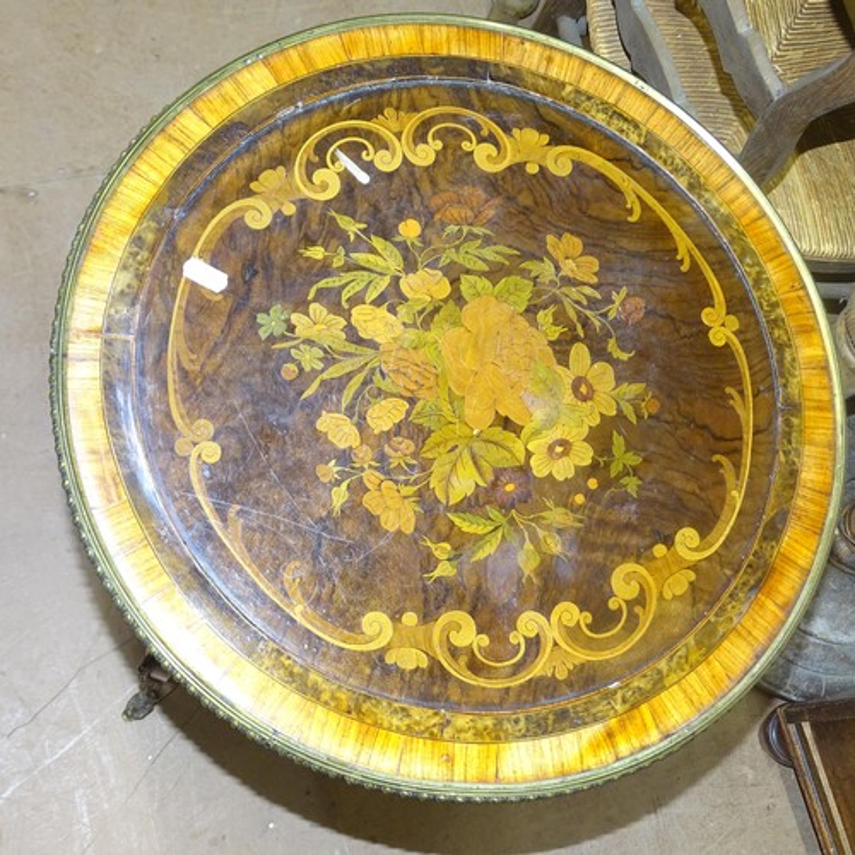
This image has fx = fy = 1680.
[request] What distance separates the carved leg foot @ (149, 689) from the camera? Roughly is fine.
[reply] 135 centimeters
